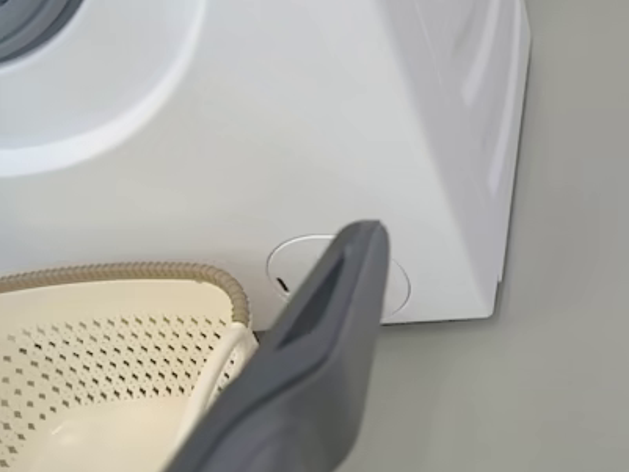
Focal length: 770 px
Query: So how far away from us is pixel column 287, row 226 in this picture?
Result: I'd say 23.0 inches.
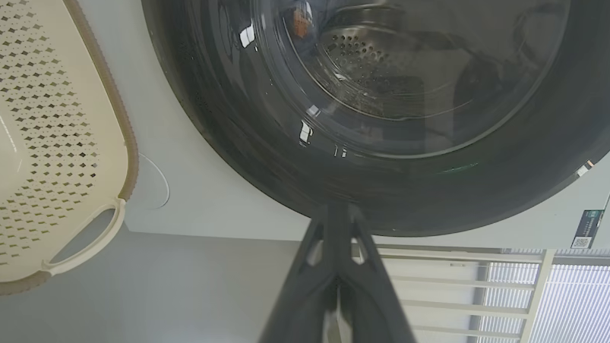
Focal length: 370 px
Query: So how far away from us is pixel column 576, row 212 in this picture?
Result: I'd say 16.0 inches.
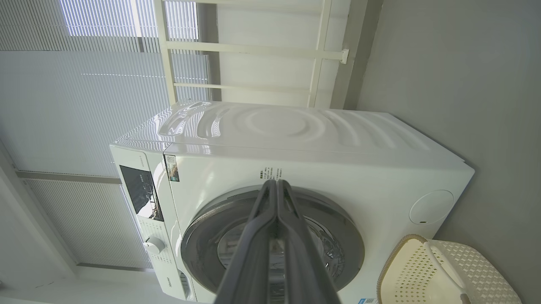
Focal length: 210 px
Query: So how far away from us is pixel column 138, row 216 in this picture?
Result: I'd say 20.8 inches.
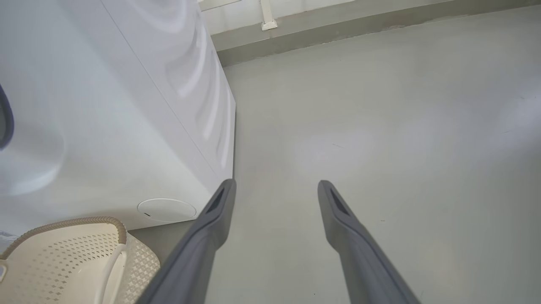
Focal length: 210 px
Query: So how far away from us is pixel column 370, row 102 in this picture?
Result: I'd say 25.2 inches.
